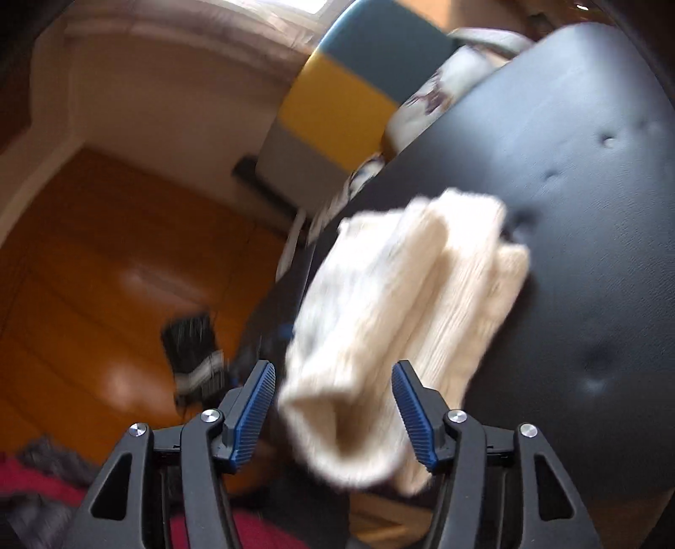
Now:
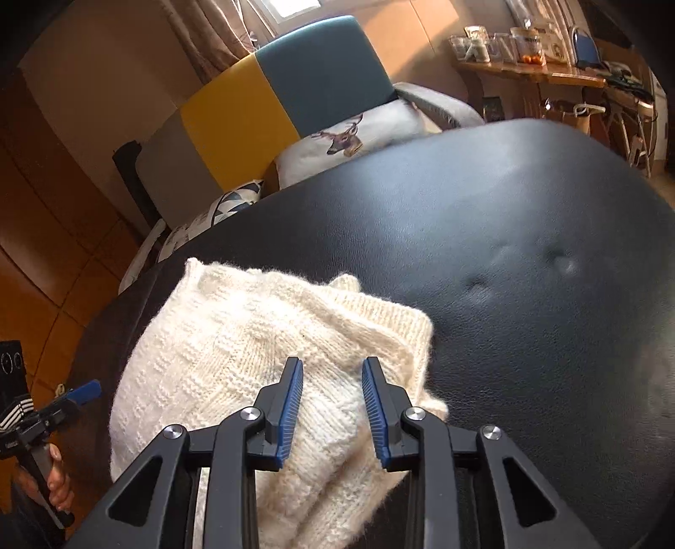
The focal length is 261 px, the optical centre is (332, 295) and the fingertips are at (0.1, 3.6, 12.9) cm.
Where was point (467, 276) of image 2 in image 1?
[541, 168]
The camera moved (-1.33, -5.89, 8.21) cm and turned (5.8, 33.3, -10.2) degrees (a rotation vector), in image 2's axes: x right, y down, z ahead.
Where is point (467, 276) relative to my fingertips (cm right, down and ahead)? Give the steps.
Same point in image 1: (541, 168)
Lens distortion: too large to triangulate
Depth by eye ~ 18.5 cm
Right of the camera ~ 10.6 cm
Down from the camera ~ -1.4 cm
Offset = (right, down, depth) - fingertips = (10.6, -1.4, 18.5) - (0.1, 3.6, 12.9) = (10.5, -5.0, 5.6) cm
Between the fingers? no
